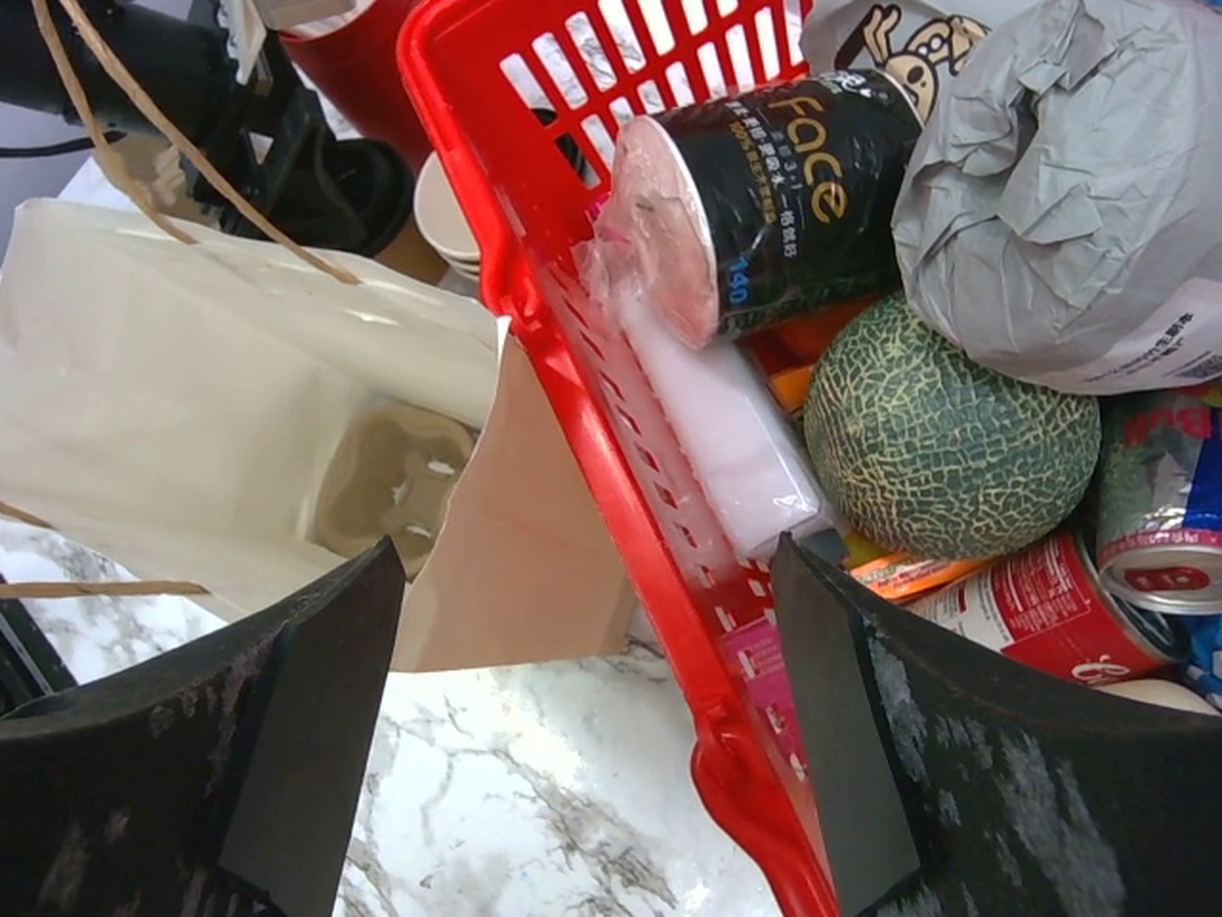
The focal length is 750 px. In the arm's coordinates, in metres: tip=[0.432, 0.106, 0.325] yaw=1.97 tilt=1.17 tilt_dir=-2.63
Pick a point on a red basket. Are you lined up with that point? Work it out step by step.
Red basket: pixel (718, 635)
Going straight down, the gripper lands at: (665, 599)
Error right in the image ≈ 0.013 m
Error up in the image ≈ -0.010 m
Image right, in the arm's axes = (cos(yaw), sin(yaw)) = (cos(1.97), sin(1.97)) = (-0.389, 0.921)
Image up, in the arm's axes = (-sin(yaw), cos(yaw)) = (-0.921, -0.389)
Move = error right · image right + error up · image up = 0.013 · (-0.389, 0.921) + (-0.010) · (-0.921, -0.389) = (0.004, 0.016) m
Target = tip + move = (0.432, 0.106) + (0.004, 0.016) = (0.436, 0.122) m
Length of the move = √(0.004² + 0.016²) = 0.016 m
Lined up (within 0.02 m)? 0.016 < 0.02, so yes
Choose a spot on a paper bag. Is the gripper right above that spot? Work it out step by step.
Paper bag: pixel (188, 383)
Going straight down, the gripper lands at: (665, 599)
Error right in the image ≈ -0.250 m
Error up in the image ≈ 0.121 m
Image right, in the arm's axes = (cos(yaw), sin(yaw)) = (cos(1.97), sin(1.97)) = (-0.389, 0.921)
Image up, in the arm's axes = (-sin(yaw), cos(yaw)) = (-0.921, -0.389)
Move = error right · image right + error up · image up = -0.250 · (-0.389, 0.921) + 0.121 · (-0.921, -0.389) = (-0.014, -0.277) m
Target = tip + move = (0.432, 0.106) + (-0.014, -0.277) = (0.418, -0.171) m
Length of the move = √((-0.014)² + (-0.277)²) = 0.277 m
Lined up (within 0.02 m)? 0.277 ≥ 0.02, so no
